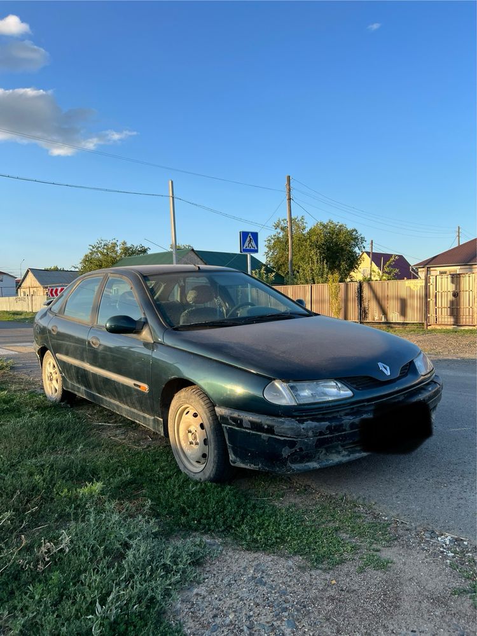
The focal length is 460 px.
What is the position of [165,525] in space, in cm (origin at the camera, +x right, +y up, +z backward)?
(-39, -112, -250)

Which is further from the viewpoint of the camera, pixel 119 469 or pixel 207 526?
pixel 119 469

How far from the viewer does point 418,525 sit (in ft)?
8.36

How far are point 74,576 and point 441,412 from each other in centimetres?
382

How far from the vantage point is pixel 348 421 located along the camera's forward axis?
2662mm

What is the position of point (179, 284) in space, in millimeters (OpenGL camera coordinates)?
(-524, 291, -4070)

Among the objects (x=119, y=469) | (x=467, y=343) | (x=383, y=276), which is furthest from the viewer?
(x=383, y=276)

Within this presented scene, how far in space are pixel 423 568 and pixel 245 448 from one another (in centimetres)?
108

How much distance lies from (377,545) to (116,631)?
1.32 metres

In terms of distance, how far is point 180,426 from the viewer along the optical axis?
3242 mm

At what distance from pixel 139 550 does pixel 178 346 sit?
140cm

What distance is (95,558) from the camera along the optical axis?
216 cm

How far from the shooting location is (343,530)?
2.49 m

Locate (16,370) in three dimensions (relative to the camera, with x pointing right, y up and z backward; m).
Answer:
(-3.71, -0.87, -7.74)

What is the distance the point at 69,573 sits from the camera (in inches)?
79.6

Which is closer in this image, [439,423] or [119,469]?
[119,469]

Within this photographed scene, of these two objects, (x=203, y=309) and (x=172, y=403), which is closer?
(x=172, y=403)

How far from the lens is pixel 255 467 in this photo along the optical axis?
8.95ft

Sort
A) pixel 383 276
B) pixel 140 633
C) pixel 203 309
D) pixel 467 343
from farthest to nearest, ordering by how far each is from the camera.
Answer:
pixel 383 276 → pixel 467 343 → pixel 203 309 → pixel 140 633

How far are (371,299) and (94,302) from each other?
14.3m

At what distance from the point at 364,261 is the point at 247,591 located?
69.1 metres

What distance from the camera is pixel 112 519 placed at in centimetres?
243

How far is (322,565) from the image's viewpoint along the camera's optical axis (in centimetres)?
217
